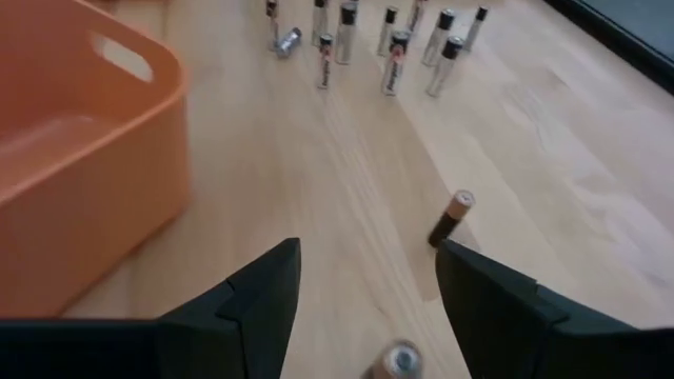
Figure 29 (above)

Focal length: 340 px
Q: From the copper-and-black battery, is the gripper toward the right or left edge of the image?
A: left
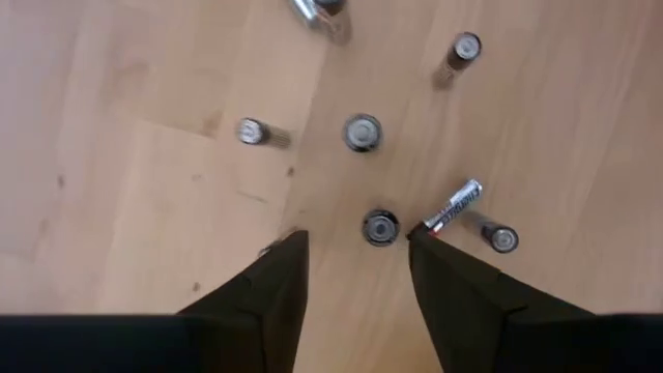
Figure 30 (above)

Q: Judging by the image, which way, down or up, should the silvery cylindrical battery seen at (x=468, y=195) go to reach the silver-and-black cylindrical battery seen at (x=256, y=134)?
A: up
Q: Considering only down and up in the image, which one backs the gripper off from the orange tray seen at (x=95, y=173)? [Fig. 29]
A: down
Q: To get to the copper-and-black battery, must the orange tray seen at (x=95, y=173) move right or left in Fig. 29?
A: right
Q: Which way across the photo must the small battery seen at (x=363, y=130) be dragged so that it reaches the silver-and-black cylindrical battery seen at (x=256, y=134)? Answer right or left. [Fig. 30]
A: left
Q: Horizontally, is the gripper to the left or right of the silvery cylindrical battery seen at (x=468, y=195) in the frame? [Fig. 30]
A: left
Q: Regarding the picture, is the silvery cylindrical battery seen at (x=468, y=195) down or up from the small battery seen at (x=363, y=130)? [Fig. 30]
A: down
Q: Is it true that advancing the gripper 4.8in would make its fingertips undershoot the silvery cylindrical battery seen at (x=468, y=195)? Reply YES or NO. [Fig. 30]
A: NO
